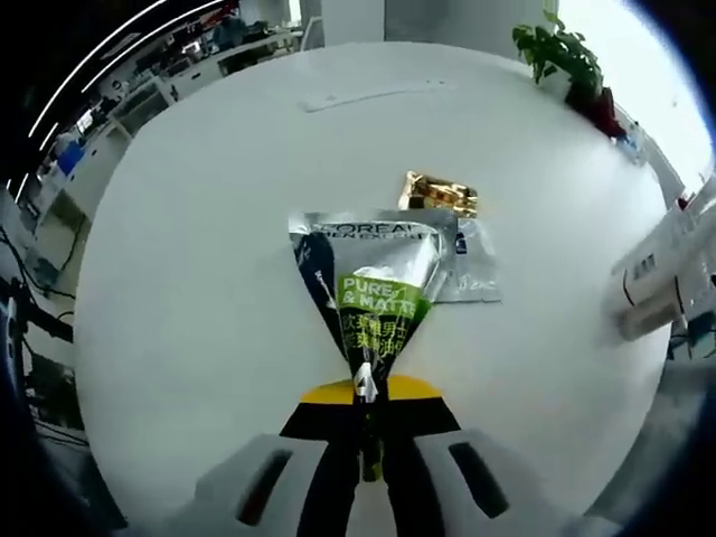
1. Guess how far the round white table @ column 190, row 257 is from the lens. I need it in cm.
roughly 16.2 cm
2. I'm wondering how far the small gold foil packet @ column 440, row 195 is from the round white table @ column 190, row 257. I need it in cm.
roughly 21.6 cm
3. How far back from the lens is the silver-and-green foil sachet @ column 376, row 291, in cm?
roughly 11.3 cm
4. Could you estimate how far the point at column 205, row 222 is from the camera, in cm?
roughly 17.9 cm
